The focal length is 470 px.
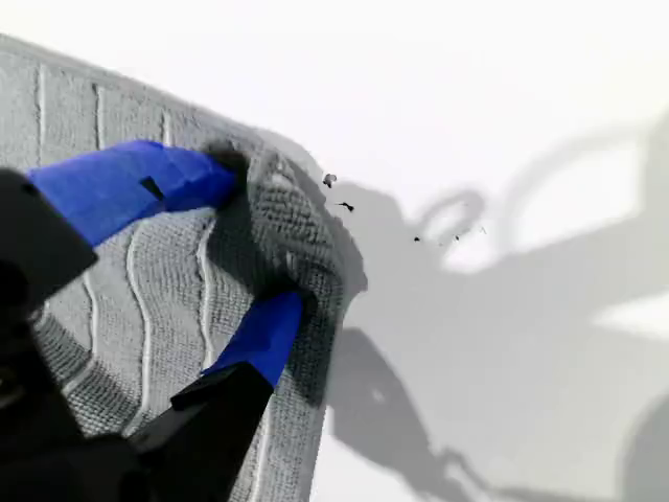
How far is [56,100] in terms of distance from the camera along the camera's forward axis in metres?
0.145

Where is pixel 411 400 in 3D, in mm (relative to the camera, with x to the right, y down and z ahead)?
(21, 43, 135)

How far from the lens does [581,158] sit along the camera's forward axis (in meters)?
0.107

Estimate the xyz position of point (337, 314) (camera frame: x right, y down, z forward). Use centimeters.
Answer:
(0.0, 1.8, 13.3)

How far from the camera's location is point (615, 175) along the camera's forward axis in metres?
0.106

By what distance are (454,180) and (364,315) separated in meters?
0.044

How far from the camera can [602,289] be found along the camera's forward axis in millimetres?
112

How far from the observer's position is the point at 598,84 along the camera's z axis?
4.02 inches

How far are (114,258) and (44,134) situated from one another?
46 mm

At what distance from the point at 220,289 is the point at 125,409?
61 millimetres

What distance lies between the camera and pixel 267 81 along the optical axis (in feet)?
0.404

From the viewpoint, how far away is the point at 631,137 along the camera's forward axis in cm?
10.3

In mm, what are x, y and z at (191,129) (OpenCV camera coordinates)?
(-41, -34, 133)

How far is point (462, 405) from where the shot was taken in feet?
0.429

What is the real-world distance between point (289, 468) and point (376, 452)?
3.0 cm

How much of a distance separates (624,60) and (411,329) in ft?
0.261

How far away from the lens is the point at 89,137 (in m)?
0.144

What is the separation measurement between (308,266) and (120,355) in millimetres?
80
